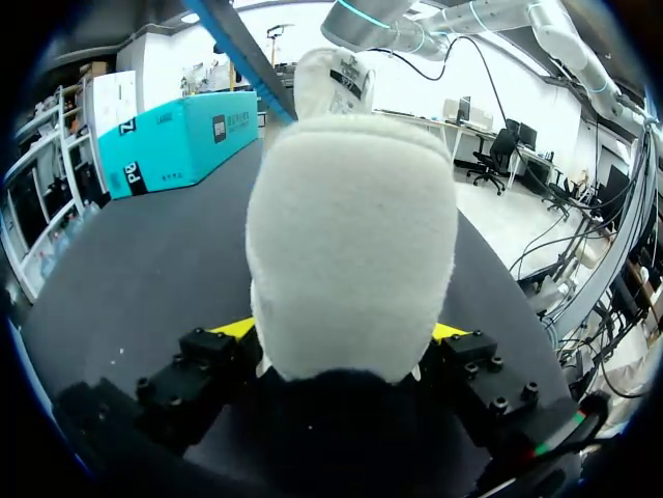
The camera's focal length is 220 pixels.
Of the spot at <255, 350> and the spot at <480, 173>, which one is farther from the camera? spot at <480, 173>
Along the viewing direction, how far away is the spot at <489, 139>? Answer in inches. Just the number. 91
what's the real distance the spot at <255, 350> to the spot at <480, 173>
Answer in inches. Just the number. 146
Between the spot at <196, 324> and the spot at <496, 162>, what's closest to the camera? spot at <196, 324>
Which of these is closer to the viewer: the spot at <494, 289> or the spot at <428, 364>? spot at <428, 364>
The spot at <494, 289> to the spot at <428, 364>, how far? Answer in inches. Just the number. 5
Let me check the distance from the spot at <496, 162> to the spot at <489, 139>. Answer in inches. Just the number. 21
